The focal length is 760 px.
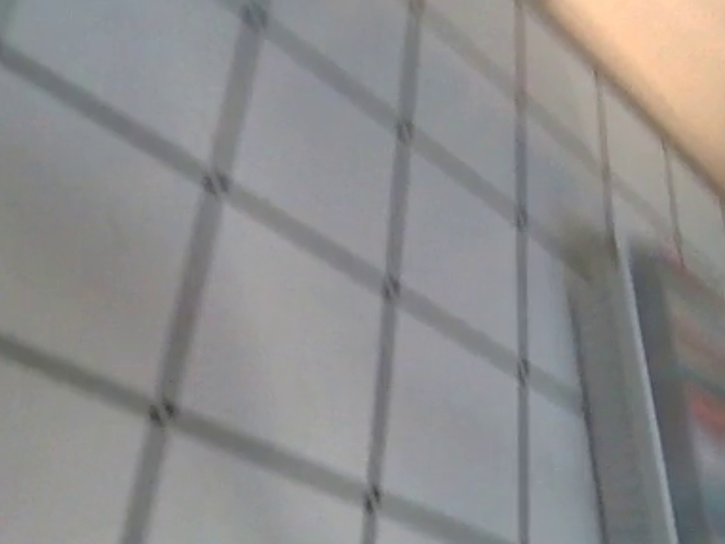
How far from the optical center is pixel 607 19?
0.637 meters

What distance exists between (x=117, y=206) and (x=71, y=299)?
0.042 m

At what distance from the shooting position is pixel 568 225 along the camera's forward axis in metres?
0.504

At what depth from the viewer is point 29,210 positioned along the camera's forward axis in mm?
236

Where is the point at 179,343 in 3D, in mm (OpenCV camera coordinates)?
(-65, 25, 259)

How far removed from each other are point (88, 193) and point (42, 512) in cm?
11.0

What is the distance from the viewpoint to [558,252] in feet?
1.582

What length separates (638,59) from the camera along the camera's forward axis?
665 millimetres

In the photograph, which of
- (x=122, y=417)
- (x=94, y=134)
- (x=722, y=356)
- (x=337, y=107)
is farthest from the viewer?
(x=722, y=356)

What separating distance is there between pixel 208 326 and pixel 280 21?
0.553 feet

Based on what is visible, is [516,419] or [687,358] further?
[687,358]

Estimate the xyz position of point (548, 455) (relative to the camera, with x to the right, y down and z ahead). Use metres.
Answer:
(0.095, 0.096, 0.397)

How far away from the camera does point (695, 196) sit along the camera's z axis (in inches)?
27.24

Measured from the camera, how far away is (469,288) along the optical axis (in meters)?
0.400

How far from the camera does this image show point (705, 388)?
418 mm

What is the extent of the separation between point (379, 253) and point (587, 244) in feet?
0.681

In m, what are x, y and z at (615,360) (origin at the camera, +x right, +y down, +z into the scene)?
(0.138, 0.050, 0.435)

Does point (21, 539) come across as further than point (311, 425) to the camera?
No

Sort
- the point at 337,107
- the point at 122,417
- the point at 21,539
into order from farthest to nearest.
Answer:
1. the point at 337,107
2. the point at 122,417
3. the point at 21,539

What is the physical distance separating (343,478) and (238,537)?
0.057 m

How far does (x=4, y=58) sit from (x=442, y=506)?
24.7 cm

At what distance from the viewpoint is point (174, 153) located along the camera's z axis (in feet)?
0.951

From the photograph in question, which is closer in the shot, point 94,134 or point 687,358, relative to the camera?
point 94,134
